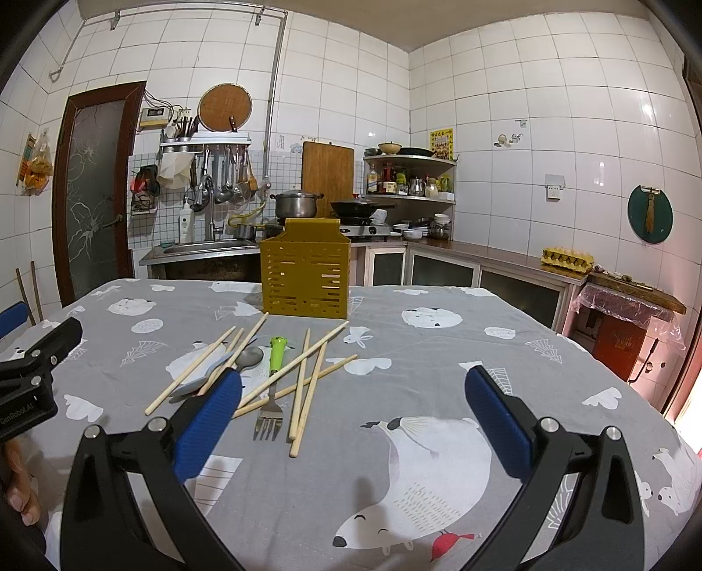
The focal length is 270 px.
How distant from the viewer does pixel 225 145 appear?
1.392m

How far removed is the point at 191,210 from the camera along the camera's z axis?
1394 mm

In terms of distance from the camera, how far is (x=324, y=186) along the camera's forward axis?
189.1 cm

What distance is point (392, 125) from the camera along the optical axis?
2.114m

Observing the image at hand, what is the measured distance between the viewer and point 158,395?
0.219m

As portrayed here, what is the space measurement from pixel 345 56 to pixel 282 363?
2462mm

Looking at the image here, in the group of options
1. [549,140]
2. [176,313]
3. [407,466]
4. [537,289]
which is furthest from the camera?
[549,140]

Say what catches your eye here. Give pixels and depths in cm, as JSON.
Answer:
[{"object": "green-handled fork", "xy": [273, 385], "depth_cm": 26.9}, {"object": "egg tray", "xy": [565, 257], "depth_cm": 110.9}, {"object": "yellow slotted utensil holder", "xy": [305, 280], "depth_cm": 45.1}, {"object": "metal spoon", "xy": [249, 357], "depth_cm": 31.3}, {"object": "grey cloth", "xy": [438, 350], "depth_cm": 35.8}]

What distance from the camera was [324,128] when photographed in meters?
1.793

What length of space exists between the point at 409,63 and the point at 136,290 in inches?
116.67

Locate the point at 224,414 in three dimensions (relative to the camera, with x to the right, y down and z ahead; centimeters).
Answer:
(-4.8, 4.7, 8.6)

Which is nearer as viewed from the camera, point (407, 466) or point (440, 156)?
point (407, 466)

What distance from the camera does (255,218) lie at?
5.497ft

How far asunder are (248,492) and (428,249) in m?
1.587

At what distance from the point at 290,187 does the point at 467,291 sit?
1533 mm

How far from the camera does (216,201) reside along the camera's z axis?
1437 mm

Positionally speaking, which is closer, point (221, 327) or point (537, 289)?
point (221, 327)

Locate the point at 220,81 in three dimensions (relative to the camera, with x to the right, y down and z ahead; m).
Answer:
(-0.886, -1.396, 1.256)
